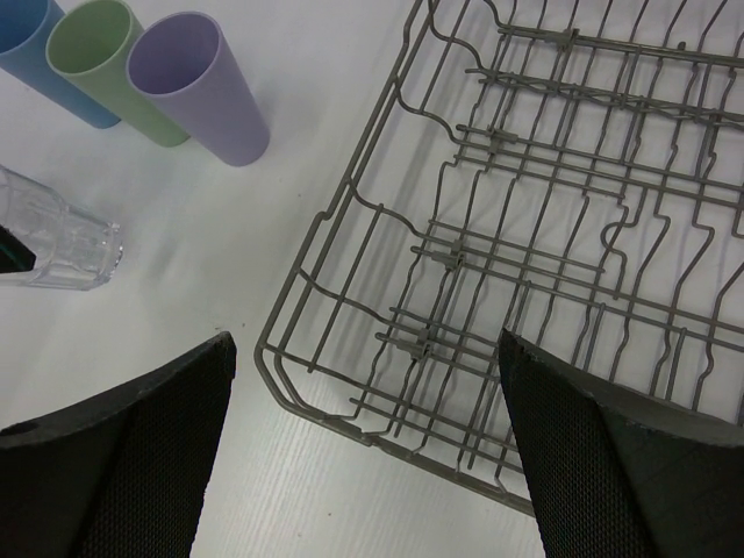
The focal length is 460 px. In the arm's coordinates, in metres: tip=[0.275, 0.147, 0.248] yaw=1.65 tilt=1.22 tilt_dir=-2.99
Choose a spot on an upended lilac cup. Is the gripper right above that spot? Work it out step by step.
Upended lilac cup: pixel (181, 64)
Going straight down, the gripper lands at: (425, 402)
Offset right in the picture ~ -0.199 m
Offset up in the picture ~ 0.300 m
Picture right, in the arm's axes = (cos(yaw), sin(yaw)) = (cos(1.65), sin(1.65)) = (-0.079, 0.997)
Picture up, in the arm's axes = (-sin(yaw), cos(yaw)) = (-0.997, -0.079)
Move = offset right * picture right + offset up * picture up = -0.199 * (-0.079, 0.997) + 0.300 * (-0.997, -0.079) = (-0.283, -0.222) m
New position = tip + move = (0.275, 0.147) + (-0.283, -0.222) = (-0.008, -0.075) m
Length of the move = sqrt((-0.283)**2 + (-0.222)**2) = 0.360 m
Lined up (within 0.02 m)? 0.360 >= 0.02, so no
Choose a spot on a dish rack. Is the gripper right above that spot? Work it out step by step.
Dish rack: pixel (541, 186)
Going straight down, the gripper lands at: (425, 402)
Offset right in the picture ~ 0.113 m
Offset up in the picture ~ 0.183 m
Picture right, in the arm's axes = (cos(yaw), sin(yaw)) = (cos(1.65), sin(1.65)) = (-0.079, 0.997)
Picture up, in the arm's axes = (-sin(yaw), cos(yaw)) = (-0.997, -0.079)
Move = offset right * picture right + offset up * picture up = 0.113 * (-0.079, 0.997) + 0.183 * (-0.997, -0.079) = (-0.191, 0.098) m
New position = tip + move = (0.275, 0.147) + (-0.191, 0.098) = (0.084, 0.245) m
Length of the move = sqrt((-0.191)**2 + 0.098**2) = 0.215 m
Lined up (within 0.02 m)? 0.215 >= 0.02, so no
